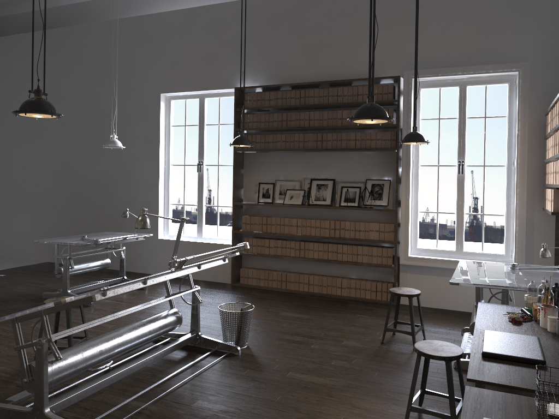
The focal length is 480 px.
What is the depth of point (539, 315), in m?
3.28
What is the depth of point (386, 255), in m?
6.50
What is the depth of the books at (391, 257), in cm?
650.4
